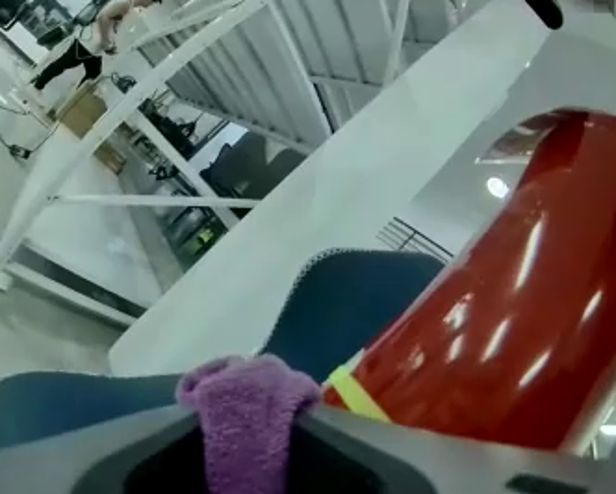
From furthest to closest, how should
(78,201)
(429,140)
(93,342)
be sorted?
(429,140) → (93,342) → (78,201)

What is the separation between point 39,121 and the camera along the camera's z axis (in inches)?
59.19

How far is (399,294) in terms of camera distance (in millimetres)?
441

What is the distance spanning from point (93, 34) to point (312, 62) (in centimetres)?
225.3

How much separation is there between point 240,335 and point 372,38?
1108mm

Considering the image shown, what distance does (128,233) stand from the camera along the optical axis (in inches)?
42.83

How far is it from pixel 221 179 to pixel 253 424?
1.706 metres

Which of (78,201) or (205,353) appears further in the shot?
(205,353)

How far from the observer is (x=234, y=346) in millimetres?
745

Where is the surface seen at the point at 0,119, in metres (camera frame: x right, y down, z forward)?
(-1.749, -0.808, 0.962)

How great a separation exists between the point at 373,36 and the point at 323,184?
2.109 feet

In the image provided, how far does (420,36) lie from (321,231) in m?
1.147

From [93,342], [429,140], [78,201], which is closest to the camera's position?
[78,201]

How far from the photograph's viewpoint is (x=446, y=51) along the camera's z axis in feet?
2.857

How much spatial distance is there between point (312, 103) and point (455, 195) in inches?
256.50

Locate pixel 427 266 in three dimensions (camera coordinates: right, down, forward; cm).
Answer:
(20.6, 3.2, 47.8)

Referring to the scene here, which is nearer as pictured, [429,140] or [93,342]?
[93,342]

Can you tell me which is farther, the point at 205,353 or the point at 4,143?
the point at 4,143

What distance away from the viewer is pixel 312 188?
2.448 feet

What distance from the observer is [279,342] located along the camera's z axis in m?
0.411

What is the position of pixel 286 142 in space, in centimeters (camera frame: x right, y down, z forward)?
(-7.8, -43.1, 111.5)

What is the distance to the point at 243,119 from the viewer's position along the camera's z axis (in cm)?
133.1

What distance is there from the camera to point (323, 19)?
975mm
